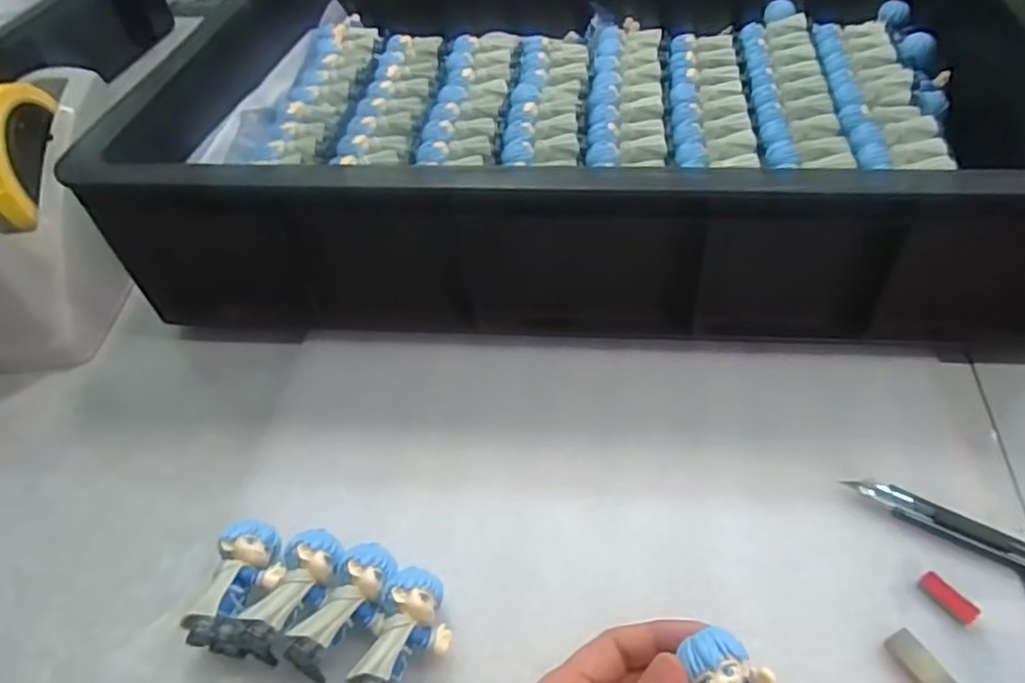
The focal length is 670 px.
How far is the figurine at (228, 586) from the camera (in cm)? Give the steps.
Endpoints: (265, 523), (207, 647)
Real size ~ 6.6 cm
Apparent size = sqrt((265 - 207)**2 + (647 - 523)**2) = 137 px
Depth = focal length * real size / apparent size = 670 * 6.6 / 137 = 32.3 cm
